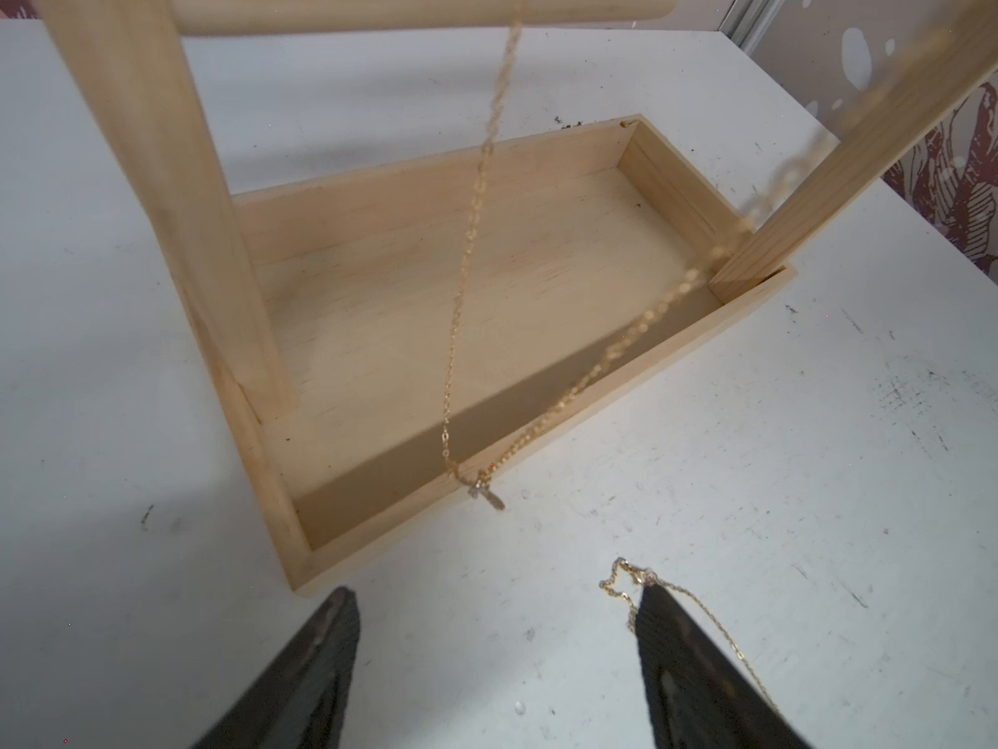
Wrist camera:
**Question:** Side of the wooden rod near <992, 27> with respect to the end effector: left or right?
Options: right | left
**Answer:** right

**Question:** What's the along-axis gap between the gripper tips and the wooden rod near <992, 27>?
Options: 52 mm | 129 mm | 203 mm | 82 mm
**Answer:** 129 mm

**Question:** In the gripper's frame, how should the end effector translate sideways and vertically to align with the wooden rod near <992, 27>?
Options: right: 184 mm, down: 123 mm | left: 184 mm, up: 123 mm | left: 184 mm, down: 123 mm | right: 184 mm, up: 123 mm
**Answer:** right: 184 mm, up: 123 mm

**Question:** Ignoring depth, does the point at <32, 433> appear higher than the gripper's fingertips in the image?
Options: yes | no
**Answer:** yes

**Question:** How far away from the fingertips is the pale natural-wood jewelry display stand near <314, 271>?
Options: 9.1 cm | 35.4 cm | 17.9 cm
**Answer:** 17.9 cm

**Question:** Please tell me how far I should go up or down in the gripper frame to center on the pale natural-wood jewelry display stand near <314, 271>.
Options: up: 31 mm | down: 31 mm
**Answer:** up: 31 mm

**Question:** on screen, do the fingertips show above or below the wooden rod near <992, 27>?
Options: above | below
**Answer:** below

